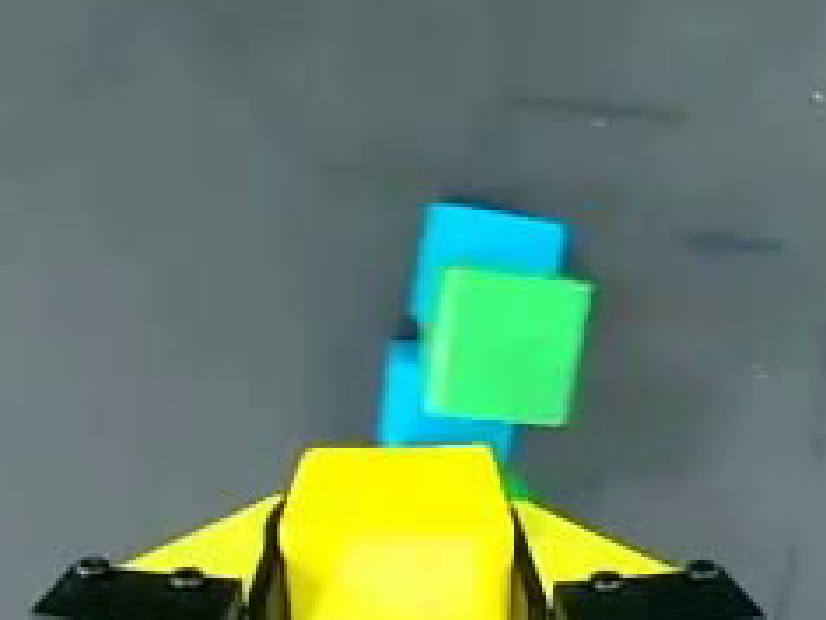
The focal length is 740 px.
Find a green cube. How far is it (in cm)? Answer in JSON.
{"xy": [509, 327], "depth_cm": 14.7}
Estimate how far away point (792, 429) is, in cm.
21.6
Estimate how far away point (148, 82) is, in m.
0.191
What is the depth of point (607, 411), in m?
0.209
